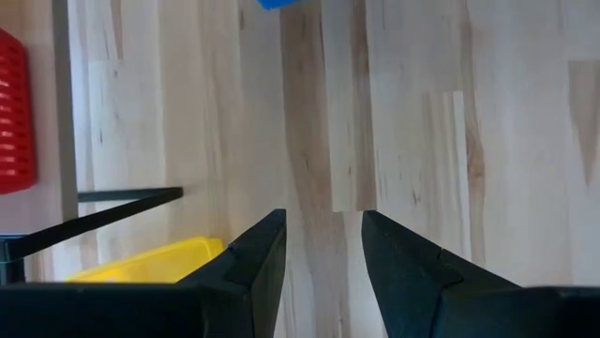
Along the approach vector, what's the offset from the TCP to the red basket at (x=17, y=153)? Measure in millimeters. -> That'd be 68 mm.
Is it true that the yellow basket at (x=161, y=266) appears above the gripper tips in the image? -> No.
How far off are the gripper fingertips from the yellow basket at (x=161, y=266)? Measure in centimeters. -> 29.1 cm, roughly.
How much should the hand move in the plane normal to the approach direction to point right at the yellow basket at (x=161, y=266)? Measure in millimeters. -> It's 166 mm to the left and 156 mm down in the gripper's frame.
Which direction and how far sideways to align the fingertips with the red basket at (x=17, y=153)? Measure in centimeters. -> It comes to 17.3 cm to the left.
